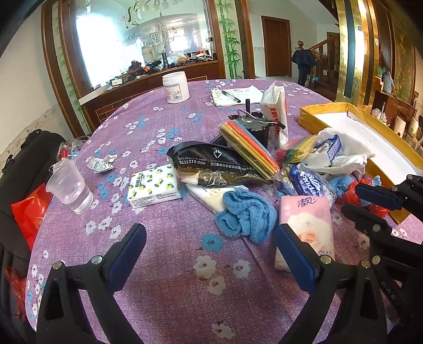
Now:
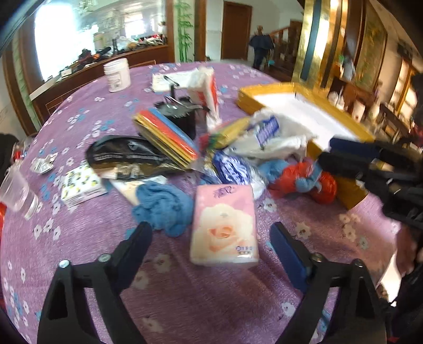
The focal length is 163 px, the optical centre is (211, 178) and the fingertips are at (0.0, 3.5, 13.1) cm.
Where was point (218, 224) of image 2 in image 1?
[303, 231]
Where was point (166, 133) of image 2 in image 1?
[251, 144]
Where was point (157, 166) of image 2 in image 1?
[241, 176]
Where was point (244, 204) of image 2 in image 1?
[323, 214]
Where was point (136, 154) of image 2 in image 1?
[219, 162]
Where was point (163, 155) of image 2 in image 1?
[247, 166]
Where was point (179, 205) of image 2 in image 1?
[268, 212]
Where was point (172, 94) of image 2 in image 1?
[247, 108]
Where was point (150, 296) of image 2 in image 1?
[225, 301]
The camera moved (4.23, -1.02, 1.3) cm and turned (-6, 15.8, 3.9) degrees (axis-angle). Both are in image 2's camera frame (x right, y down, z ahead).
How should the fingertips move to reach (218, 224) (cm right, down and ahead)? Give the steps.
In image 1: (303, 231)
Lens distortion: too large to triangulate
Depth ≈ 13.4 cm
Right of the camera ≈ 0.6 cm
Down from the camera ≈ 4.0 cm
From the fingertips = (right, down, depth) - fingertips = (0.6, 4.0, 13.4) - (0.0, 3.5, 13.1) = (0.6, 0.5, 0.3) cm
If I closed now, would that point be between the fingertips? yes
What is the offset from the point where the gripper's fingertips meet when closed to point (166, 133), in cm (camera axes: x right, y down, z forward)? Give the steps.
In image 1: (251, 144)
Lens distortion: too large to triangulate
Depth ≈ 16.3 cm
Right of the camera ≈ -4.7 cm
Down from the camera ≈ -4.7 cm
From the fingertips = (right, down, depth) - fingertips = (-4.7, -4.7, 16.3) - (0.0, 3.5, 13.1) = (-4.7, -8.2, 3.2) cm
If I closed now, would that point be between the fingertips? no
